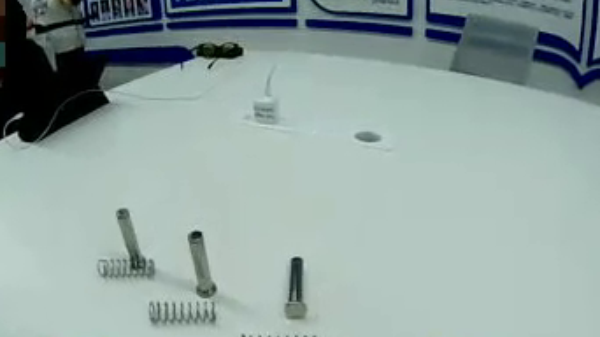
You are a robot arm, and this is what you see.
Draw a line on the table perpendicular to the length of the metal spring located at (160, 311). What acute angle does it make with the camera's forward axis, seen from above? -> 6 degrees.
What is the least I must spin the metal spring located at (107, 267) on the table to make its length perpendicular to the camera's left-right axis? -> 82 degrees.
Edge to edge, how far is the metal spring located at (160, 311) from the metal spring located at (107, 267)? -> 1.4 inches.
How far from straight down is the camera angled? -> 62 degrees.
